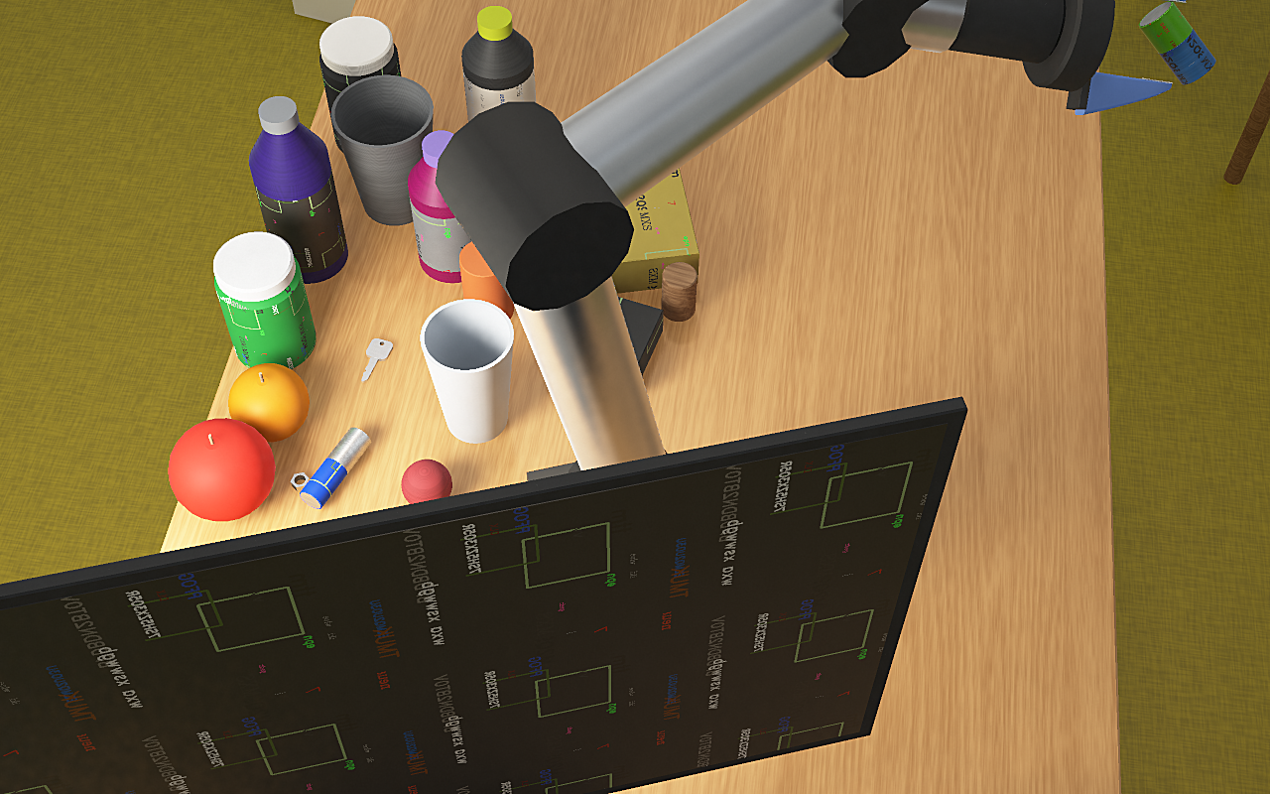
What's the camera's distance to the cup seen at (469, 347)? roughly 132 centimeters
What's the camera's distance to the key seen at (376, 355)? roughly 138 centimeters
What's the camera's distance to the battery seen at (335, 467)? roughly 130 centimeters
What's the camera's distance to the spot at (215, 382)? roughly 232 centimeters
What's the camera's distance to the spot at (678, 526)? roughly 81 centimeters
